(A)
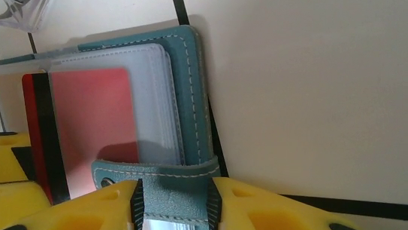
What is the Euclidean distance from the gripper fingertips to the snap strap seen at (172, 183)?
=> 0.004 m
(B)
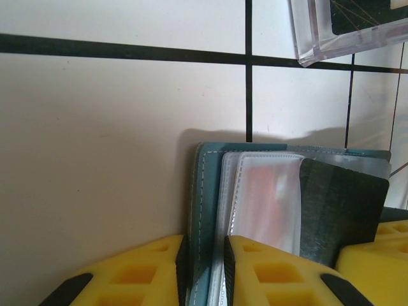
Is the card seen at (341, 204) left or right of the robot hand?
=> Right
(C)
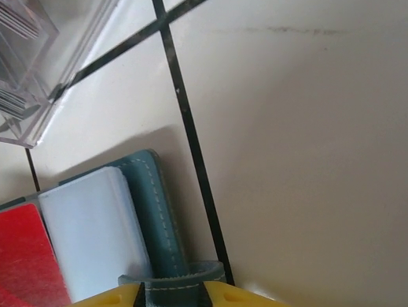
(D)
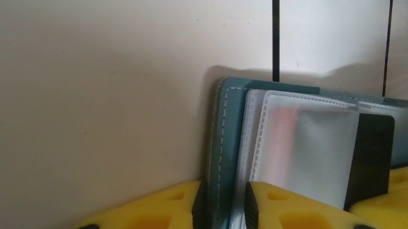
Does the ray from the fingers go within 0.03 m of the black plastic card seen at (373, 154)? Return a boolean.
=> False
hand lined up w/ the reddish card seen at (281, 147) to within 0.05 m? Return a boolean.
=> True
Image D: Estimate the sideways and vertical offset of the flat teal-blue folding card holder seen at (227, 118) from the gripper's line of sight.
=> Right 0.000 m, up 0.026 m
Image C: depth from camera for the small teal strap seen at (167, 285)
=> 0.097 m
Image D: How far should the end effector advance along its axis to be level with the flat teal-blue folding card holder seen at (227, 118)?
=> 0.006 m
